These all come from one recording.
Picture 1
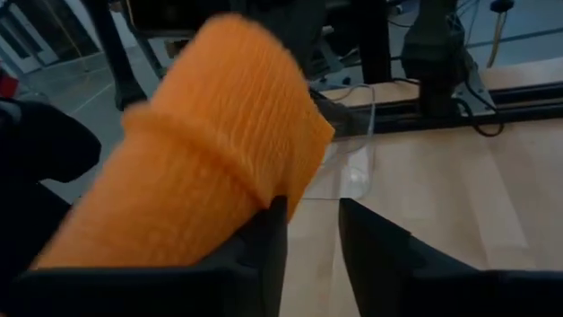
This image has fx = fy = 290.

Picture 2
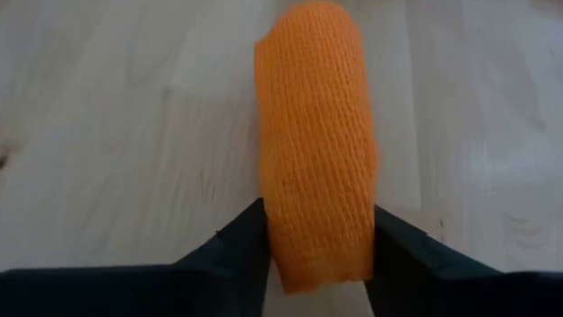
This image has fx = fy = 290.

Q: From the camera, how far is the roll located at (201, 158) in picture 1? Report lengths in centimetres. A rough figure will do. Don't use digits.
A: seven centimetres
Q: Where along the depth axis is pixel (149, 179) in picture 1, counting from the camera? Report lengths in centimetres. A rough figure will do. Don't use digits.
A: seven centimetres
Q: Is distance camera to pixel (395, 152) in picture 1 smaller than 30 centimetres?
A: nope
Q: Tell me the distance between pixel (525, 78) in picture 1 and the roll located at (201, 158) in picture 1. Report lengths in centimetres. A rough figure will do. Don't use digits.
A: sixty-three centimetres
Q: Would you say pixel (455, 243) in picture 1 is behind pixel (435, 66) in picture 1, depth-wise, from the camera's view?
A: nope
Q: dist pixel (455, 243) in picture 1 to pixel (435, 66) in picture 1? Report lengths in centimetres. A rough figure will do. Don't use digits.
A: twenty-six centimetres
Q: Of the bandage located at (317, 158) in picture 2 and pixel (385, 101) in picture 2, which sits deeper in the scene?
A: pixel (385, 101) in picture 2
